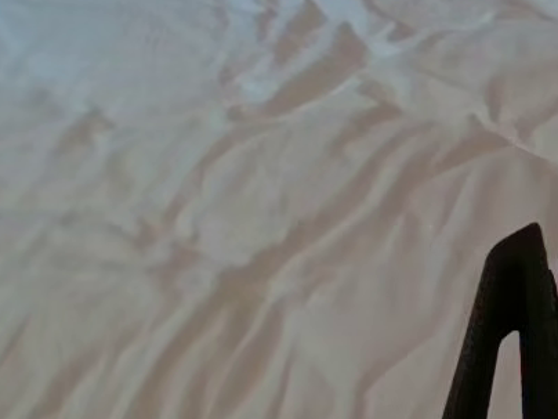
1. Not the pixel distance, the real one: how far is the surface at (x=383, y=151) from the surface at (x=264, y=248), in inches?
4.5 inches
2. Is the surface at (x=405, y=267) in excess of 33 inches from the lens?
No
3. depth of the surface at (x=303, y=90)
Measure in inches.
25.2 inches
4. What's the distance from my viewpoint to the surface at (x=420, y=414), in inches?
16.3 inches
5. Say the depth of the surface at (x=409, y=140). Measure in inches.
23.0 inches
